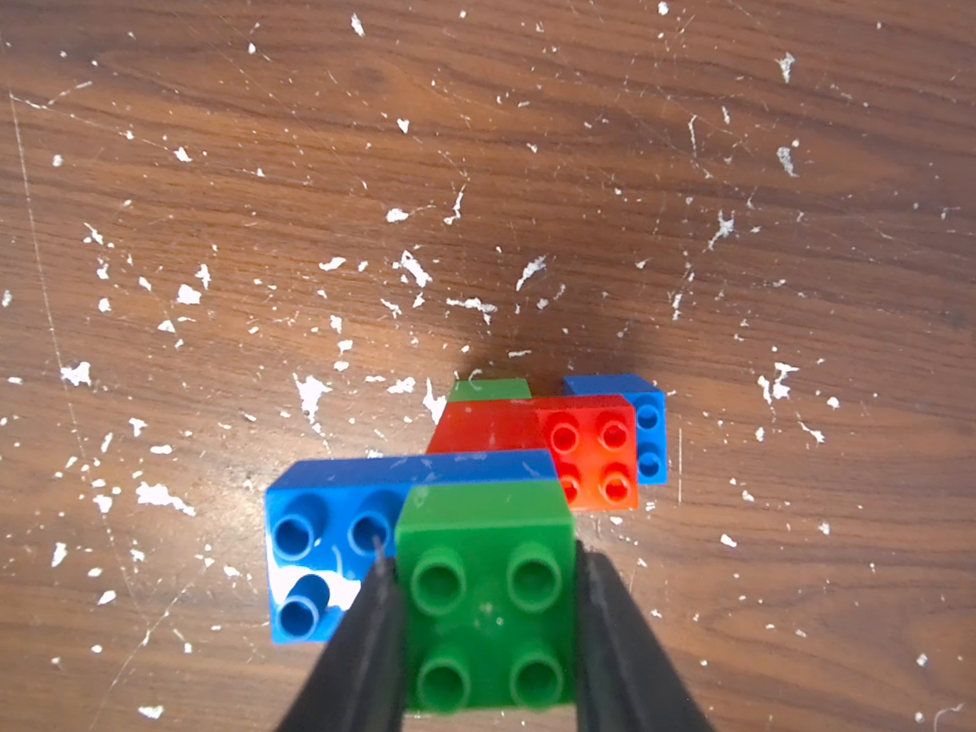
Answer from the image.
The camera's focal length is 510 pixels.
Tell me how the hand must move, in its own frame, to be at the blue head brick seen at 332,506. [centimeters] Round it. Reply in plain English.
Approximately 3 cm to the left, 0 cm up and 2 cm forward.
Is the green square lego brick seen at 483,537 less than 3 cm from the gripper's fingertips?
Yes
